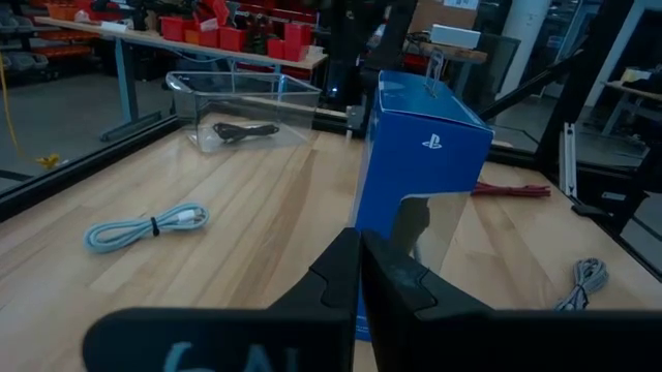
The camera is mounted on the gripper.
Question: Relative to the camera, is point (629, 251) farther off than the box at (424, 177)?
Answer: Yes

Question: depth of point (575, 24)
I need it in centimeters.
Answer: Around 456.1 centimeters

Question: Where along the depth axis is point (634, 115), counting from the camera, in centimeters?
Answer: Around 457.2 centimeters

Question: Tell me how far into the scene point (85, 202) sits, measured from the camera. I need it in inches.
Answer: Around 14.9 inches

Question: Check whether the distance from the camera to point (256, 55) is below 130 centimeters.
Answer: No

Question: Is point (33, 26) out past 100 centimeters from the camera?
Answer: Yes

